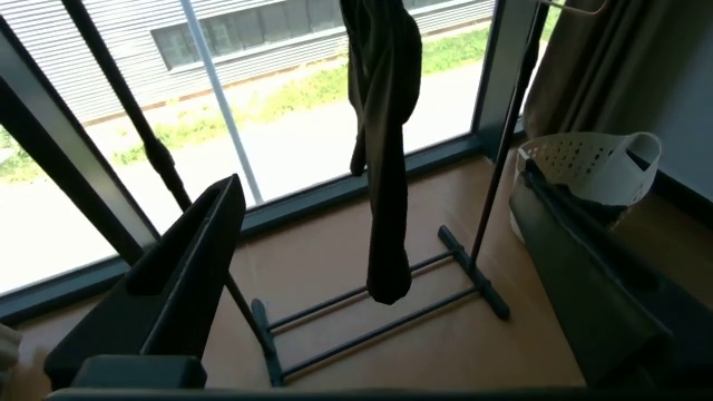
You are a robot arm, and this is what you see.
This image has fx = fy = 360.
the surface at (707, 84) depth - 1.2 m
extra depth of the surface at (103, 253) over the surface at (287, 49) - 0.2 m
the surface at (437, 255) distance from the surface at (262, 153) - 0.8 m
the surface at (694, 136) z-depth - 1.3 m
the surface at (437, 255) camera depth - 1.4 m
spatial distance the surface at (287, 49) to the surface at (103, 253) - 1.1 m
